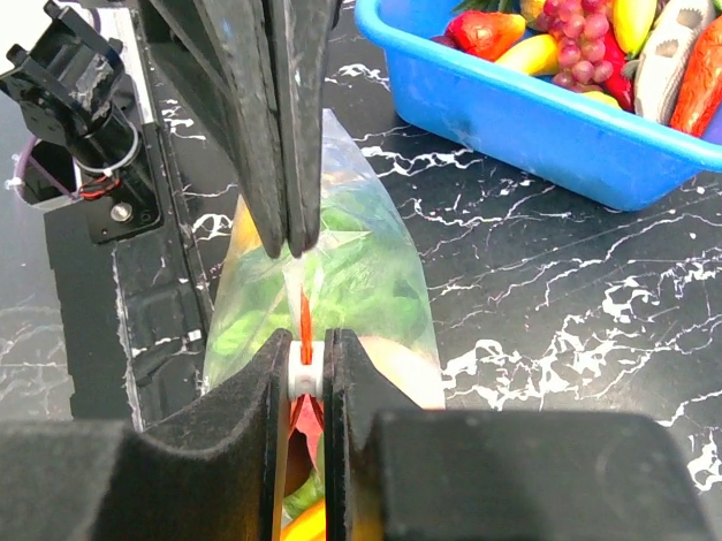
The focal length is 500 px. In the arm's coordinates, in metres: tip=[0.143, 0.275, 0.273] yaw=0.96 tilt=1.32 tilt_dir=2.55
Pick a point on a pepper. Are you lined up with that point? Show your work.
Pepper: pixel (616, 85)
Where the gripper would land if it went straight down: (350, 444)
Offset right in the image ≈ 0.245 m
Offset up in the image ≈ 0.288 m
Image right, in the arm's axes = (cos(yaw), sin(yaw)) = (cos(0.96), sin(0.96)) = (0.574, 0.819)
Image up, in the arm's axes = (-sin(yaw), cos(yaw)) = (-0.819, 0.574)
Move = offset right × image right + offset up × image up = 0.245 × (0.574, 0.819) + 0.288 × (-0.819, 0.574) = (-0.095, 0.366) m
Target = tip + move = (0.143, 0.275) + (-0.095, 0.366) = (0.048, 0.641) m
Distance to move = √((-0.095)² + 0.366²) = 0.378 m
Lined up (within 0.02 m)? 0.378 ≥ 0.02, so no
